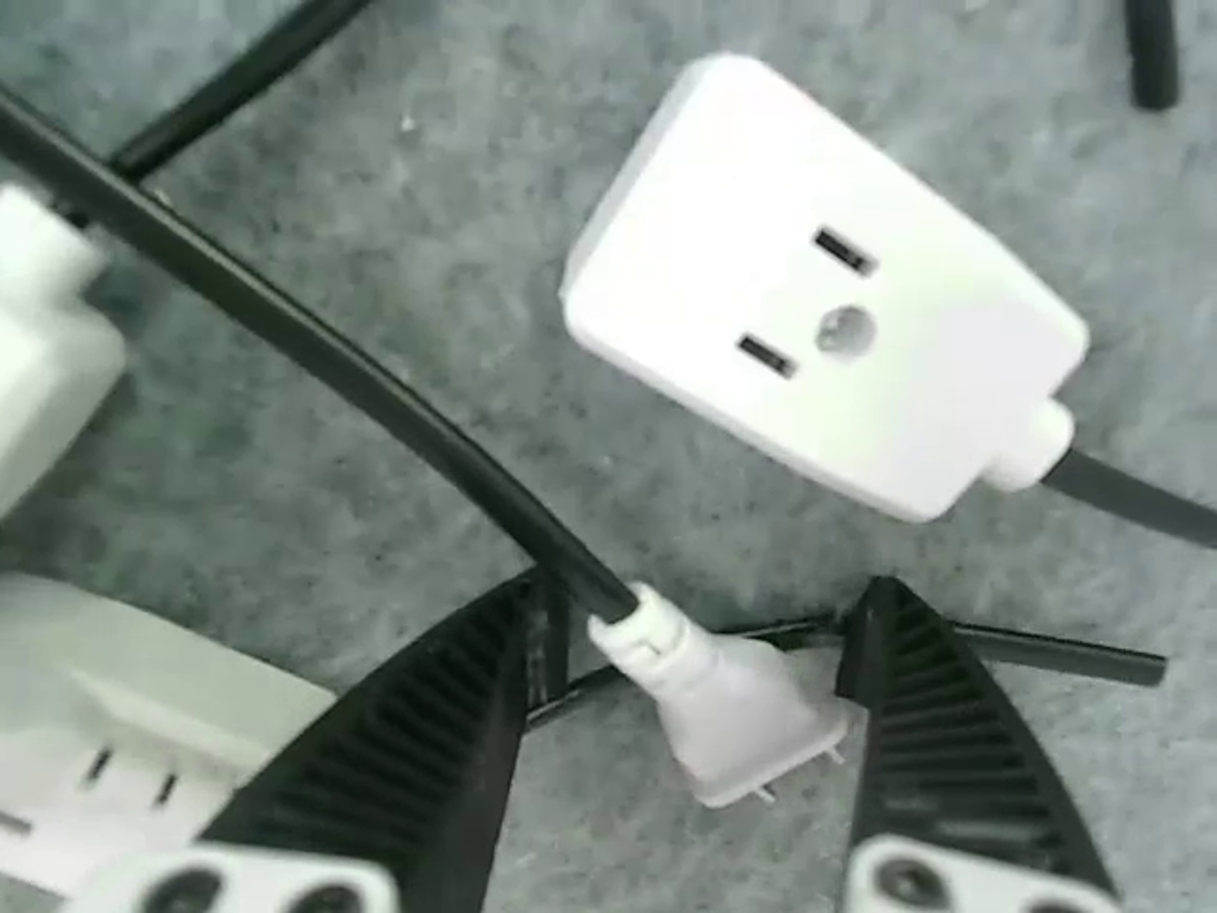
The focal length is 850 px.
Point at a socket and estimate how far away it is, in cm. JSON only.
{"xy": [818, 364], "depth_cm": 8.2}
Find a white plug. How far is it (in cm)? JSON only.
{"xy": [740, 719], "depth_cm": 11.1}
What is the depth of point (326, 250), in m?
0.093
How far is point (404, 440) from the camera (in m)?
0.088
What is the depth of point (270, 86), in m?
0.085
